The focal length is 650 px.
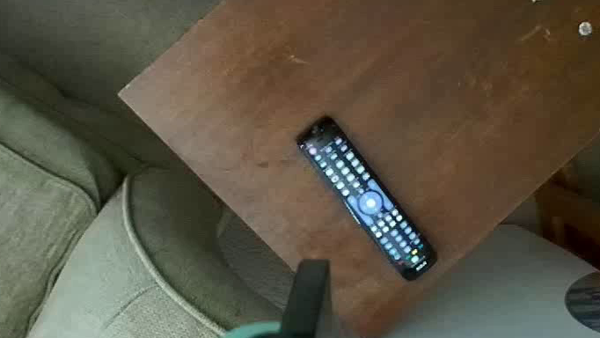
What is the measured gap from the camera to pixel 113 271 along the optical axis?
0.71 metres

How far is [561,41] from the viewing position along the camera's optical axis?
0.72 metres

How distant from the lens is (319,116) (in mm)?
719

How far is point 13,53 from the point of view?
4.243ft

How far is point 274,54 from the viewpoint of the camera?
2.313ft

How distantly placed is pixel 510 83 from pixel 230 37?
0.32 metres

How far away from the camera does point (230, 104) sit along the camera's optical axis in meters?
0.71

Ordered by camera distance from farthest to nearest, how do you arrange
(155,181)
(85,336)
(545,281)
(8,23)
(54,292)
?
1. (8,23)
2. (545,281)
3. (155,181)
4. (54,292)
5. (85,336)

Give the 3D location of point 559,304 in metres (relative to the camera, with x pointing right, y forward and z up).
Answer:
(0.372, 0.881, -0.195)

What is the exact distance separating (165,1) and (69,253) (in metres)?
0.59

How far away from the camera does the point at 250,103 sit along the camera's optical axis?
0.71 meters

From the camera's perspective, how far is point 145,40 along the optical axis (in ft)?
4.26

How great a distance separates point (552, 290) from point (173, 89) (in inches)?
24.61

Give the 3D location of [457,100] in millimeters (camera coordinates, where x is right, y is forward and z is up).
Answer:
(180, 724, 78)

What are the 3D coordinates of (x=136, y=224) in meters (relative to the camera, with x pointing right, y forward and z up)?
(-0.182, 0.761, -0.063)

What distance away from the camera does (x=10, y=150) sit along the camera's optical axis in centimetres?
86.4

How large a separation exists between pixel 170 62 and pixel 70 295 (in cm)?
28.0

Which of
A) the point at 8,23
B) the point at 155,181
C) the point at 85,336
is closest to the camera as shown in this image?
the point at 85,336

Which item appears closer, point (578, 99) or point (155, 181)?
point (578, 99)

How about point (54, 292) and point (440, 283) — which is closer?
point (54, 292)

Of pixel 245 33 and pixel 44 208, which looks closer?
pixel 245 33

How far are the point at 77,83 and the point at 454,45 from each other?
2.752ft

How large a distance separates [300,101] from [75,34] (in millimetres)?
733
